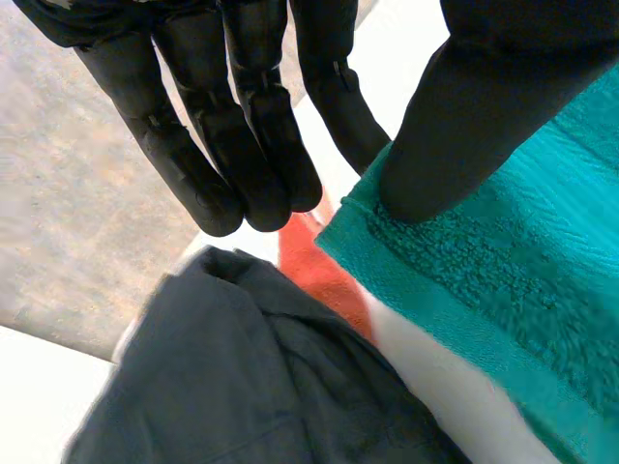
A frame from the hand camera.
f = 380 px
1. Which is farther away in this picture, the orange cloth located at (319, 266) or the dark grey garment located at (252, 378)?
A. the orange cloth
B. the dark grey garment
A. the orange cloth
2. Point (399, 99) nearer to the lens than point (280, 345)?
A. Yes
B. No
B. No
3. Is point (180, 167) nearer to the camera than point (253, 245), or the other way round?
A. point (253, 245)
B. point (180, 167)
B. point (180, 167)
4. i need the depth for point (520, 420)
A. 27cm
B. 18cm
C. 42cm
B. 18cm
5. Find the distance between point (323, 164) and the camera.
A. 46cm
B. 99cm
A. 46cm
6. What's the depth of point (44, 151) in this frame?
A. 48cm
B. 32cm
C. 107cm
D. 71cm
A. 48cm
7. Could you work out the distance between the dark grey garment located at (252, 378) and the orange cloth located at (319, 266)?
A. 12cm
B. 24cm
C. 35cm
D. 17cm
A. 12cm
8. Between point (180, 167) and point (253, 245), what's the distance?
A. 155cm
B. 17cm
C. 35cm
D. 74cm
C. 35cm
